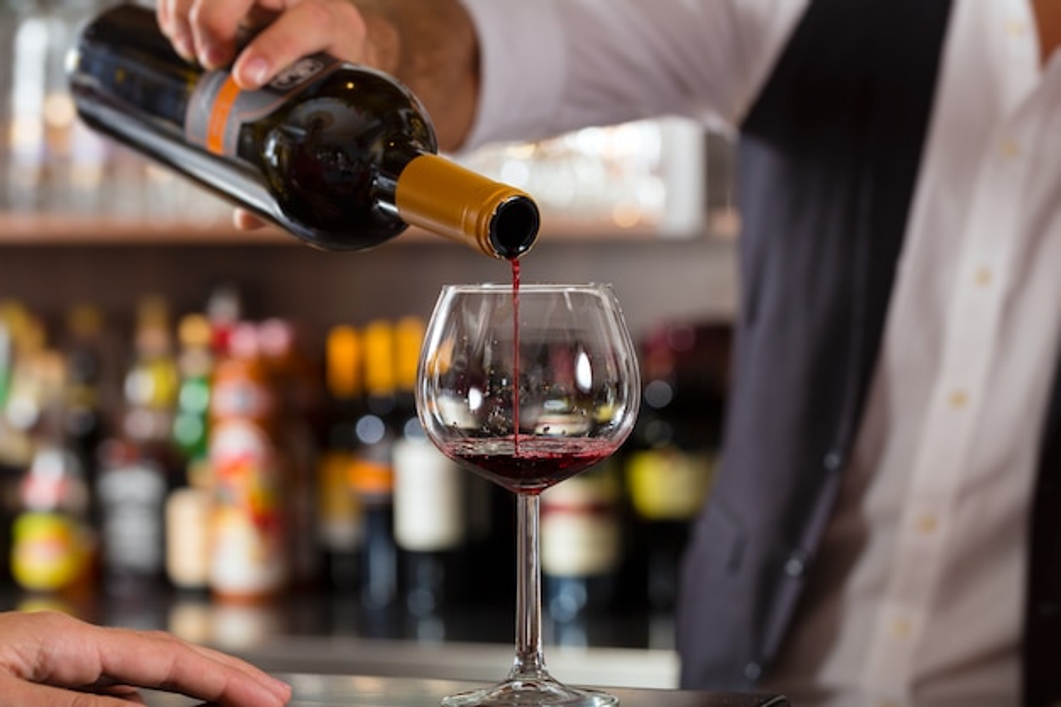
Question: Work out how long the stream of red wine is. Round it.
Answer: 0.1 meters

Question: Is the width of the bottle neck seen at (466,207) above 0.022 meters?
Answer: Yes

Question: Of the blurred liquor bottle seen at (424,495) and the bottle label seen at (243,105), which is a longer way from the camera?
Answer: The blurred liquor bottle

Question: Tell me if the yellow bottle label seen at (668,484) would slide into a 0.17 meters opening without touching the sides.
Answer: Yes

